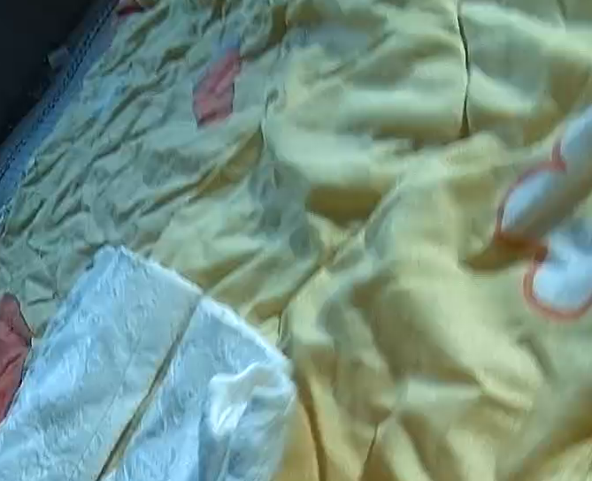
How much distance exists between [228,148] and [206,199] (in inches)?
1.21

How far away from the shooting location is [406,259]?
0.190 meters

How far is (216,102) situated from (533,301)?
267 millimetres

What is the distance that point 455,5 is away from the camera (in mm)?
248

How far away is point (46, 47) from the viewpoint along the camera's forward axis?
1342 mm

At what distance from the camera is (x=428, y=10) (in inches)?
10.04

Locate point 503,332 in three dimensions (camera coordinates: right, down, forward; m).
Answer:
(0.054, 0.022, 0.165)

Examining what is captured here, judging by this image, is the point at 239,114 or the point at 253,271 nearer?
the point at 253,271

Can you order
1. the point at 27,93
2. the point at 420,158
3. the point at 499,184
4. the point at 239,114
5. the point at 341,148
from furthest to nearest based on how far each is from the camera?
1. the point at 27,93
2. the point at 239,114
3. the point at 341,148
4. the point at 420,158
5. the point at 499,184

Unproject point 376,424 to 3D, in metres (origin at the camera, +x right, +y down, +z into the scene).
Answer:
(0.023, 0.051, 0.180)

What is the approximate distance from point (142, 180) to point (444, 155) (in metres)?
0.252

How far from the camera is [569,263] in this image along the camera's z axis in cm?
16.1

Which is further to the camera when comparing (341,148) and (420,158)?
(341,148)

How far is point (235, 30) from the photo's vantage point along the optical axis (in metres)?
0.424

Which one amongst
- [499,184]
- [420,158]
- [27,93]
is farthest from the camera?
[27,93]

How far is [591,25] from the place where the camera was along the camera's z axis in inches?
7.43

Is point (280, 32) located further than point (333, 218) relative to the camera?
Yes

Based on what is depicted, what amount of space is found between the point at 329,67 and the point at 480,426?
201mm

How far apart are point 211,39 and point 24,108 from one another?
1023mm

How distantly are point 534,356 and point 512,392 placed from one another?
1.0 cm

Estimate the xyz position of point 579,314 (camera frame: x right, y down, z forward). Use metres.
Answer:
(0.069, 0.015, 0.150)

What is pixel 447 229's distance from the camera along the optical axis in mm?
191

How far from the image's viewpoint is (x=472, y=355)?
16.5 centimetres
